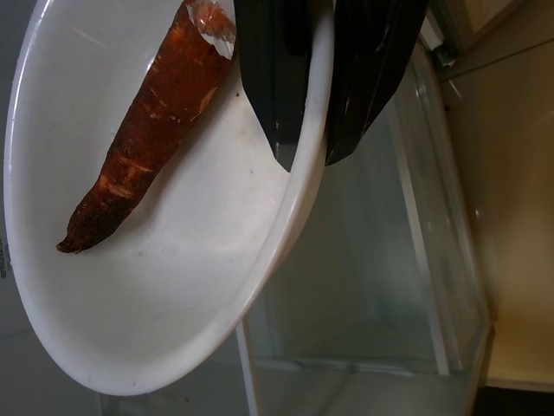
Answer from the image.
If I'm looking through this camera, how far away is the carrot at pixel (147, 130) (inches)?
4.8 in.

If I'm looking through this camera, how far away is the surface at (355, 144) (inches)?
3.0 in.

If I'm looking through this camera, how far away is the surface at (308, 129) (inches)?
2.7 in.

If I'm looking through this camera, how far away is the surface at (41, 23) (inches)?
6.0 in.

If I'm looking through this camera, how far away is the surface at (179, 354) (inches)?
3.4 in.

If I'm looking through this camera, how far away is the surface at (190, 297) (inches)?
4.9 in.

